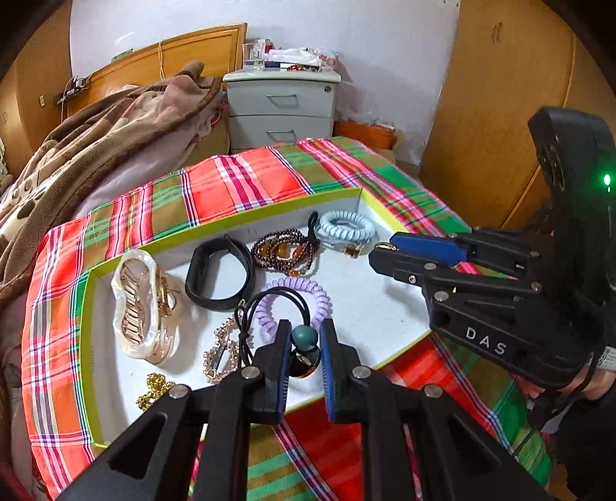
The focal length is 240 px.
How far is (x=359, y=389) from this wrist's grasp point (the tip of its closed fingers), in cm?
6.2

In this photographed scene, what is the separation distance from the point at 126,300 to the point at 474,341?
20.6 cm

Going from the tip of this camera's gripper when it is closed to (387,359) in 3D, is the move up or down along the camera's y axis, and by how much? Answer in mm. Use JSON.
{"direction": "down", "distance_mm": 20}

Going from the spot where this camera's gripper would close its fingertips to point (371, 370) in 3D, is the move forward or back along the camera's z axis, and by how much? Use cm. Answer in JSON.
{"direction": "back", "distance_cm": 5.2}

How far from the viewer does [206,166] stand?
0.282 m

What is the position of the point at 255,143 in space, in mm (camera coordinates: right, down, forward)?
(-188, -460, 799)

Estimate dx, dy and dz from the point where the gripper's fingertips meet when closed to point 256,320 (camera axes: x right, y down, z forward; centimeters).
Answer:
(-3.4, 0.6, 3.5)

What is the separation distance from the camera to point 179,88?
544 millimetres

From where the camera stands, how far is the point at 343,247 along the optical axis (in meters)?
0.210

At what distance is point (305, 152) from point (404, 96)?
1.099m

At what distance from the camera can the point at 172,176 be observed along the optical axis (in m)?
0.276

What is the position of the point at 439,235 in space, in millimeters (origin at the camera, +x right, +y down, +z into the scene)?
(156, -34, 241)

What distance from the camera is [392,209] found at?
258 millimetres

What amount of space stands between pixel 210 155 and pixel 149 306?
2.301ft

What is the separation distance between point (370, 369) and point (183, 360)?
0.426 ft

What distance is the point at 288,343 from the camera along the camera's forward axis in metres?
0.098

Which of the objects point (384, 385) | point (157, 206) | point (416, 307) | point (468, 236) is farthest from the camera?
point (157, 206)

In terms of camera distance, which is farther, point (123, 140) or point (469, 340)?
point (123, 140)

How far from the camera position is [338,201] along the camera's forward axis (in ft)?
0.749

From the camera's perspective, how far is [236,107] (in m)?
0.683

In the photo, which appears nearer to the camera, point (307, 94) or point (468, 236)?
point (468, 236)

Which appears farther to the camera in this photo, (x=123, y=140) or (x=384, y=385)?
(x=123, y=140)

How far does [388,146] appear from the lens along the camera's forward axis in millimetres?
1021

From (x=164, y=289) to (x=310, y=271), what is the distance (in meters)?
0.116

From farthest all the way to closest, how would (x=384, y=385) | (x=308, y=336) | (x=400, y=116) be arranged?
(x=400, y=116) → (x=308, y=336) → (x=384, y=385)

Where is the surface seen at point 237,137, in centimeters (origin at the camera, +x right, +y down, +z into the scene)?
(-25.4, -48.2, 77.5)

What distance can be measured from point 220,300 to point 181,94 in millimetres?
773
